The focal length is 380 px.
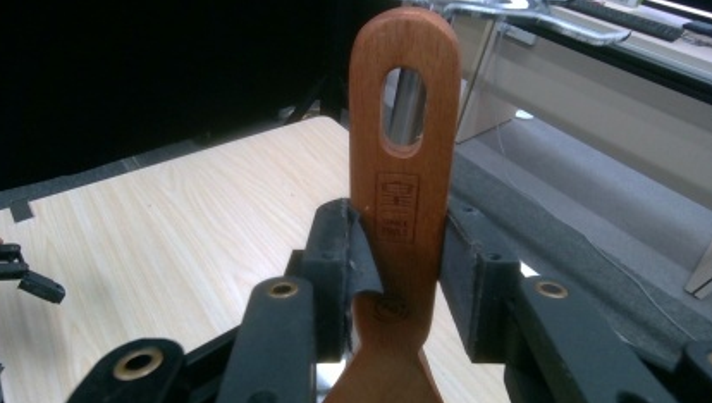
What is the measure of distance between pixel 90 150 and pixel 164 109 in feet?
0.818

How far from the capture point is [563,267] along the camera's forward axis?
5.177ft

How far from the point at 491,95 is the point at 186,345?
204.8 cm

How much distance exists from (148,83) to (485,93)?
5.338 ft

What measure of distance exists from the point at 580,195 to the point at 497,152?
488 millimetres

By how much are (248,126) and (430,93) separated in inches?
59.63

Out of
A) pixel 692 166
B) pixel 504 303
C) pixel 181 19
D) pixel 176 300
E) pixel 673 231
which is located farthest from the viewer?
pixel 673 231

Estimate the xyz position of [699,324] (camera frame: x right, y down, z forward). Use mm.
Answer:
(1347, 482, 1446)

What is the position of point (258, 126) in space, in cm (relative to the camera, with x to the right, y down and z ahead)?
(-40.4, -31.2, 156.1)

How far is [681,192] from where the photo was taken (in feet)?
4.736

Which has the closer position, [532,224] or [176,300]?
[176,300]

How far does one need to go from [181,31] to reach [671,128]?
1.729 metres

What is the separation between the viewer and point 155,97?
115.7cm

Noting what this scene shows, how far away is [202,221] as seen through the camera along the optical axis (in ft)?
1.815

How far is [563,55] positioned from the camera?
5.102ft

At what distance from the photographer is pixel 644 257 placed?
66.12 inches

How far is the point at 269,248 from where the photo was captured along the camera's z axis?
53.1 cm

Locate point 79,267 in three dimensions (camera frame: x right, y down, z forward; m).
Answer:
(-0.350, 0.084, 0.473)

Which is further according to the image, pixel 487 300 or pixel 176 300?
pixel 176 300

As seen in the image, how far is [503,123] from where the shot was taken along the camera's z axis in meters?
2.400

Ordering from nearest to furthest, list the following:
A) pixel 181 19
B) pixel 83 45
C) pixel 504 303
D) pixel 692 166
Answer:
1. pixel 504 303
2. pixel 83 45
3. pixel 181 19
4. pixel 692 166

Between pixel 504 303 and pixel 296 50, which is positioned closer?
pixel 504 303

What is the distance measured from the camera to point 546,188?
6.451ft
